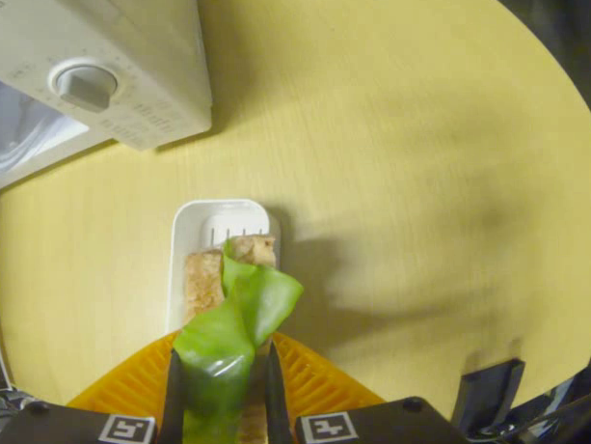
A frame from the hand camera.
**Question:** Is the distance from the camera to the spot at [298, 86] smaller than the distance from the camera to the spot at [62, 106]? Reply YES or NO.
**Answer:** NO

**Question:** distance from camera to the spot at [223, 107] in cm? Number only.
**Answer:** 28.1

**Question:** Which is farther out, the spot at [147, 425] or the spot at [52, 348]?
**Answer:** spot at [52, 348]

**Question:** The spot at [81, 9] or the spot at [198, 168], which one's closer?
**Answer:** spot at [81, 9]

**Question:** Let me check the distance from the spot at [62, 106] to the spot at [147, 425]. Measure in cm. Number only.
**Answer:** 23.1

**Question:** Measure the spot at [223, 107] to the spot at [81, 9], straight line. Measure in cm. Number only.
**Answer:** 19.2

